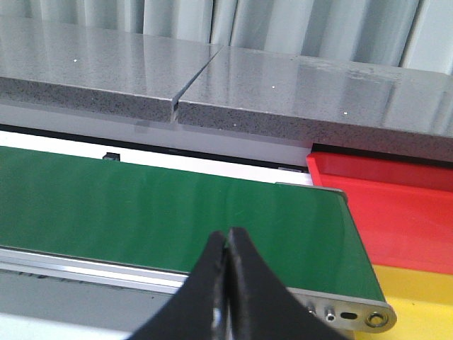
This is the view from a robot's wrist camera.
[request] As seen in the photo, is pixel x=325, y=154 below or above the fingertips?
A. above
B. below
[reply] A.
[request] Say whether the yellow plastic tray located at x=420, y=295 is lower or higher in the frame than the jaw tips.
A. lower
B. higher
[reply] A.
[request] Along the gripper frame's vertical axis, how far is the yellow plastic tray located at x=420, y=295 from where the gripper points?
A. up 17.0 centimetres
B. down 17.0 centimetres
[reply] B.
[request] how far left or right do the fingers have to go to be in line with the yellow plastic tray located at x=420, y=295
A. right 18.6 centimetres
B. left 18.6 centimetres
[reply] A.
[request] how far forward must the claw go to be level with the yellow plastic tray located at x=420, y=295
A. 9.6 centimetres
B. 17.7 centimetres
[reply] B.
